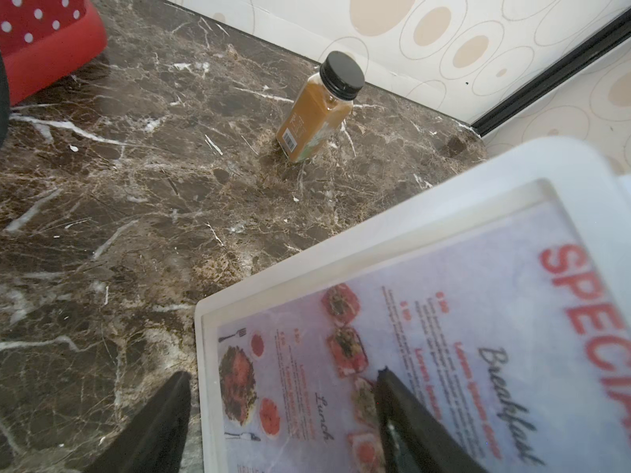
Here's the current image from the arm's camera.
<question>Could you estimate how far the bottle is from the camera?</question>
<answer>254 millimeters.</answer>
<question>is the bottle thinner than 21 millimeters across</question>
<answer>No.</answer>
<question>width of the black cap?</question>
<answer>40 millimeters.</answer>
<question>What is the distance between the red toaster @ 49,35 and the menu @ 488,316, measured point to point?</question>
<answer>312 millimeters.</answer>
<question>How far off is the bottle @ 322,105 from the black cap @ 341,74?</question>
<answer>29 millimeters.</answer>
